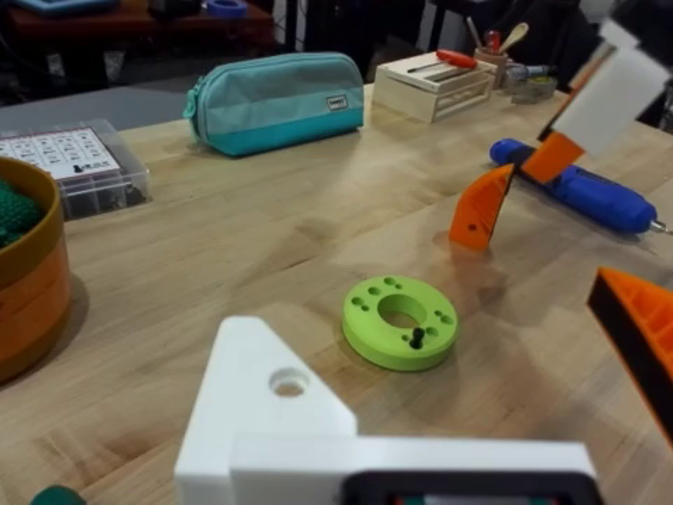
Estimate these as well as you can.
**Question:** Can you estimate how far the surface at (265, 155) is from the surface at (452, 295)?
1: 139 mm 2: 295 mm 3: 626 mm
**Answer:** 2

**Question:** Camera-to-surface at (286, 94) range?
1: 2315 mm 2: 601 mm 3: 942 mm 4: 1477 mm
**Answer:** 2

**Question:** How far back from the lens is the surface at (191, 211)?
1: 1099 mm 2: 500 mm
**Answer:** 2

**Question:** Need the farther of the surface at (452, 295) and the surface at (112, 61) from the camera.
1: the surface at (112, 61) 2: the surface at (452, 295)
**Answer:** 1

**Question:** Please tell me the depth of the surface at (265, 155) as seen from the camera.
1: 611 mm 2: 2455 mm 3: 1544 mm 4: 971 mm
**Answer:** 1

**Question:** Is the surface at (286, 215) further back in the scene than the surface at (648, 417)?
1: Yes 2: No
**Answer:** 1

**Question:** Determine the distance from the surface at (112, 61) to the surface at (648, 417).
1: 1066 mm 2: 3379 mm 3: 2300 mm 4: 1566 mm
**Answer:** 4

